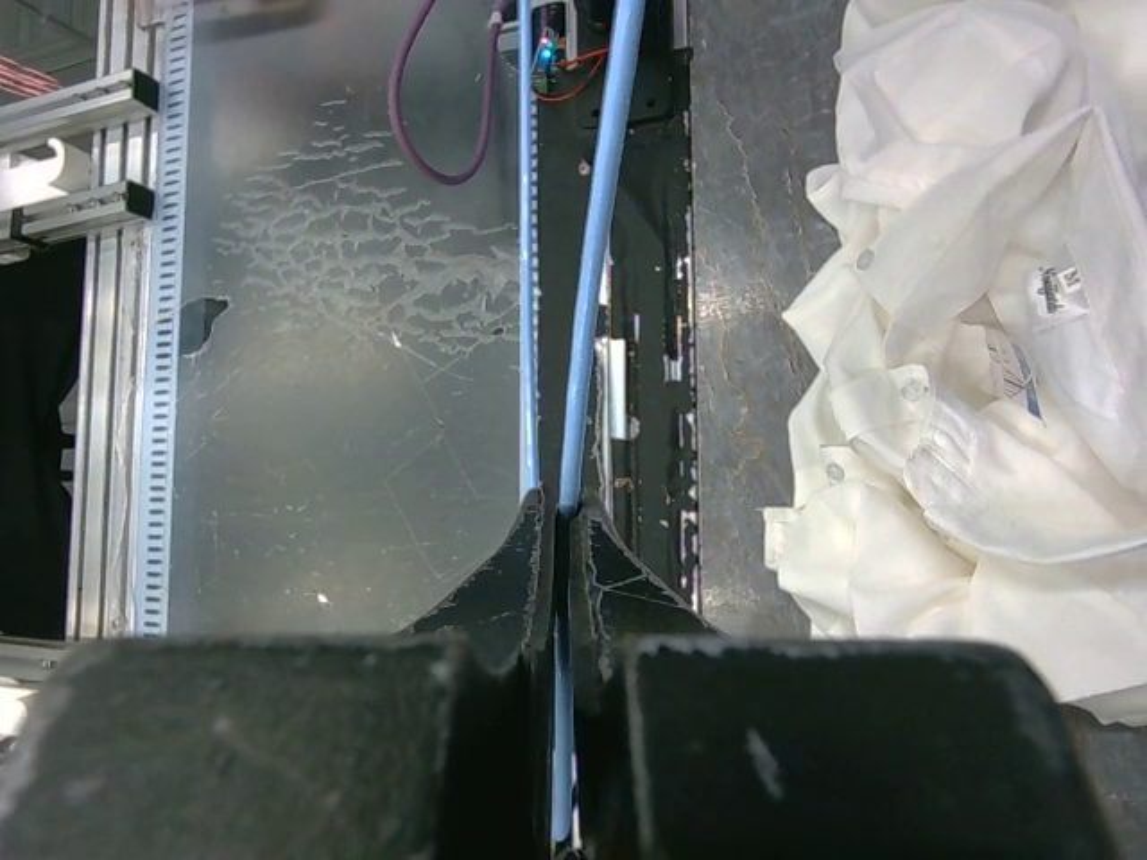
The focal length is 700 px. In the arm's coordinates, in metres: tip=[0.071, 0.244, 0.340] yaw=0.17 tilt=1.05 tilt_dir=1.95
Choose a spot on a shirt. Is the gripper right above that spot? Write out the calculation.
Shirt: pixel (968, 359)
Spot straight below the gripper: (732, 516)
Gap right in the picture ≈ 0.129 m
Gap up in the picture ≈ 0.079 m
Picture right, in the arm's axes = (cos(yaw), sin(yaw)) = (cos(0.17), sin(0.17)) = (0.986, 0.169)
Picture up, in the arm's axes = (-sin(yaw), cos(yaw)) = (-0.169, 0.986)
Move = gap right × picture right + gap up × picture up = 0.129 × (0.986, 0.169) + 0.079 × (-0.169, 0.986) = (0.114, 0.100) m
Goal = tip + move = (0.071, 0.244) + (0.114, 0.100) = (0.185, 0.344) m
Distance to move = √(0.114² + 0.100²) = 0.152 m
Lined up (within 0.02 m)? 0.152 ≥ 0.02, so no
